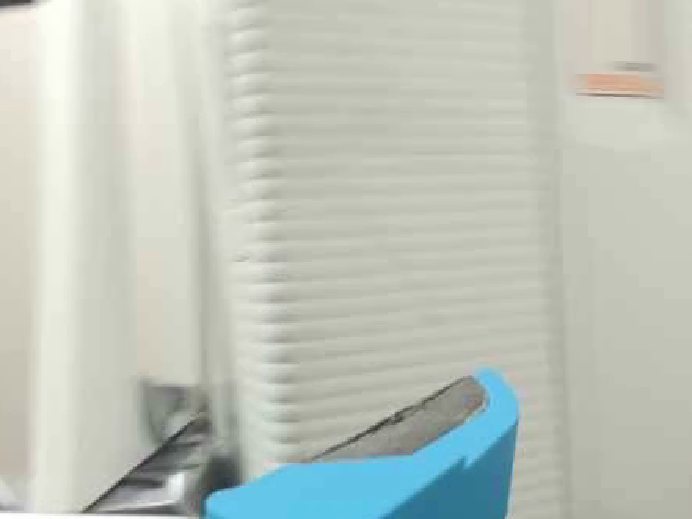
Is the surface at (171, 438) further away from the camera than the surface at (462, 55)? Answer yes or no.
yes

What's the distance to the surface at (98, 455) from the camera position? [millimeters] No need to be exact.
274

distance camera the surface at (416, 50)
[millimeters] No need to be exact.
246

